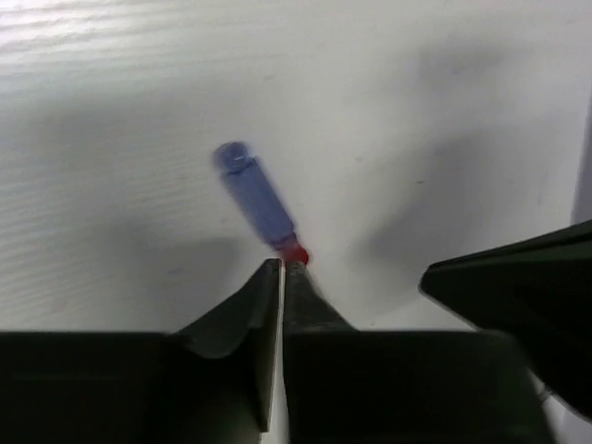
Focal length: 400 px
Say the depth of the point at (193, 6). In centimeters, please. Somewhere near 15.3 centimeters.
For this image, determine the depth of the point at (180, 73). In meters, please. Depth: 0.159 meters.
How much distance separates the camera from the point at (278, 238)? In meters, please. Its depth is about 0.205 meters.
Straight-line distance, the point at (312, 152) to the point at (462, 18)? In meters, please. My estimate is 0.119 meters.
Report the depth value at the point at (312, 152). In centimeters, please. Roughly 20.0 centimeters.
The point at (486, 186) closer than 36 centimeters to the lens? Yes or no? Yes.
